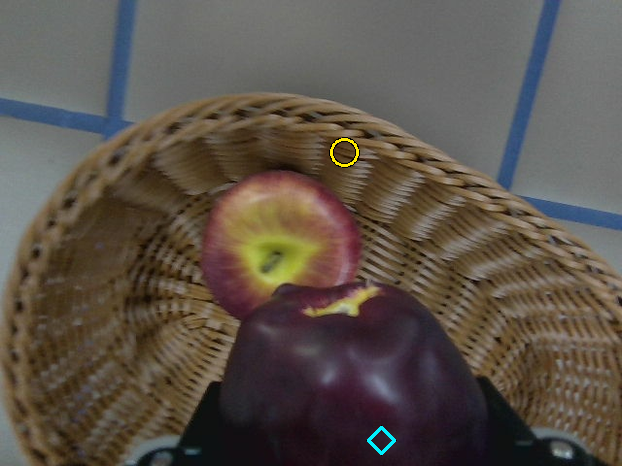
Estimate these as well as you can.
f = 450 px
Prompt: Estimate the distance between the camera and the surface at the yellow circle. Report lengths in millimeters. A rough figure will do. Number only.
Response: 215

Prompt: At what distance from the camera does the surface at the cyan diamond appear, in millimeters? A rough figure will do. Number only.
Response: 131

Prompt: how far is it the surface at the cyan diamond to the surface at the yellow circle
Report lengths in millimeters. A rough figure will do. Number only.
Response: 130

